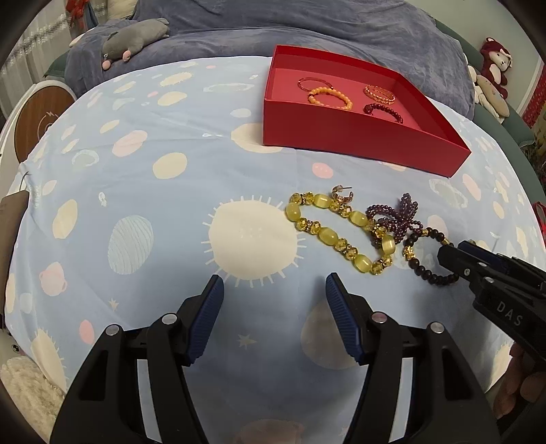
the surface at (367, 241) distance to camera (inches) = 5.7
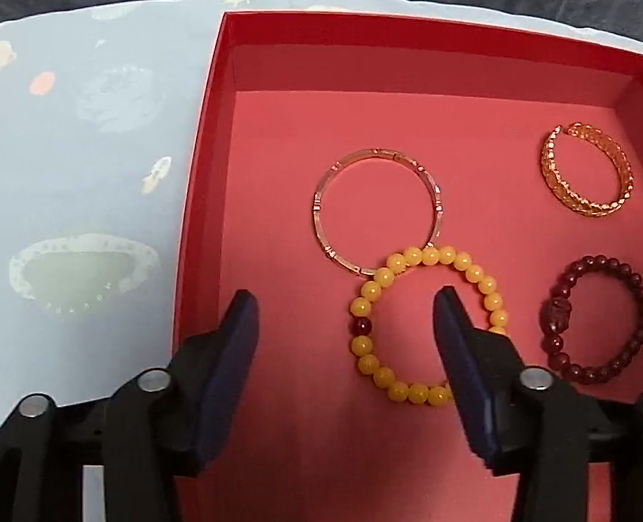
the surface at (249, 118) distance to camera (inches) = 7.7
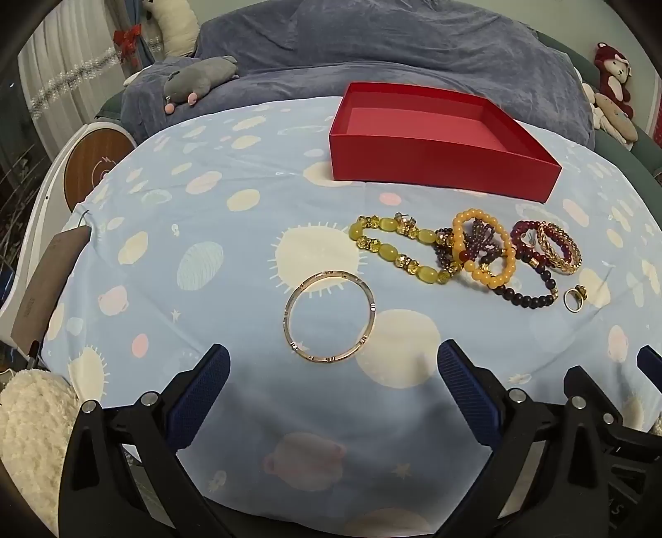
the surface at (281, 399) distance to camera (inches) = 4.9
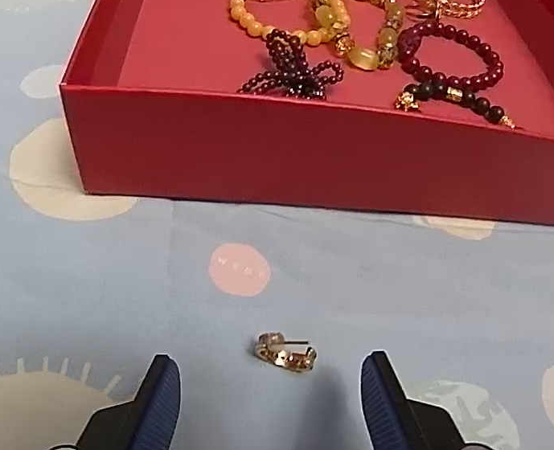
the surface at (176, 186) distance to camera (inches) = 6.3
